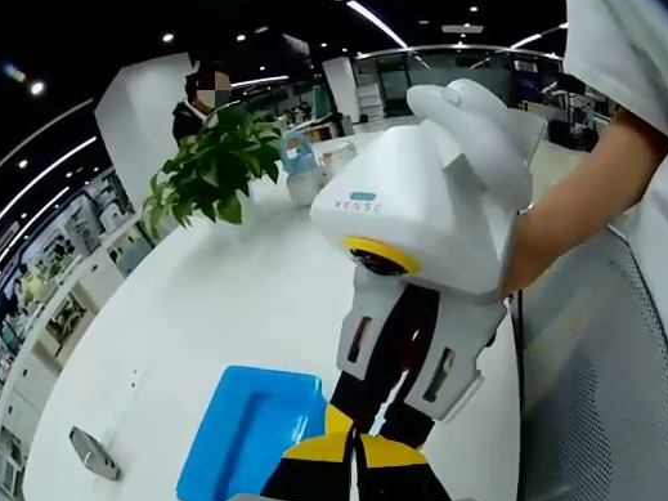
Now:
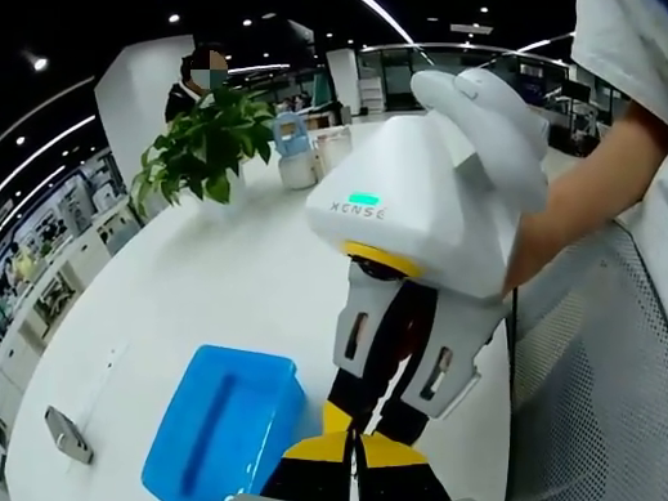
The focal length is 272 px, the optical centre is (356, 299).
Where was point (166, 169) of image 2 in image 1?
[176, 192]
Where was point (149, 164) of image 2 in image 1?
[159, 187]
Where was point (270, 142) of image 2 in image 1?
[277, 161]
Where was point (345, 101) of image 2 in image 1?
[345, 110]
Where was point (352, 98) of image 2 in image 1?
[351, 107]
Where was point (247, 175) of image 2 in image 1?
[256, 194]
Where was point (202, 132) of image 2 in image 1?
[210, 155]
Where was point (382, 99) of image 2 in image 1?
[381, 105]
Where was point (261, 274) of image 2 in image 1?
[279, 294]
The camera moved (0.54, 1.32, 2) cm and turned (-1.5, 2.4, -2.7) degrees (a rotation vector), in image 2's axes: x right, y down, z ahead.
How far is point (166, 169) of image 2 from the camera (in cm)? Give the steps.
Match in image 1: (176, 192)
Lens distortion: too large to triangulate
Depth ≈ 44.3 cm
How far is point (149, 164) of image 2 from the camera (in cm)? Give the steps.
Match in image 1: (159, 187)
Lens distortion: too large to triangulate
Depth ≈ 42.6 cm
